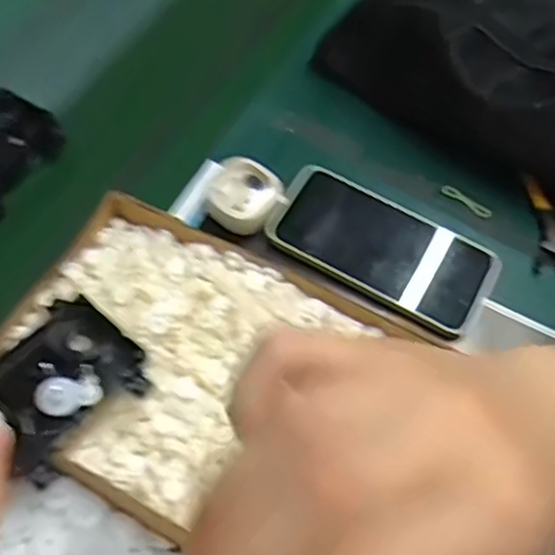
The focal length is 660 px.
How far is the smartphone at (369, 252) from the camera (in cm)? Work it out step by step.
Opposite edges: (285, 200), (482, 303)
True size parallel to the image plane ≈ 16.8 cm
Size in the image = √((482 - 285)² + (303 - 200)²) = 222 px
Distance from the camera = focal length × true size / size in the image = 660 × 16.8 / 222 = 49.9 cm
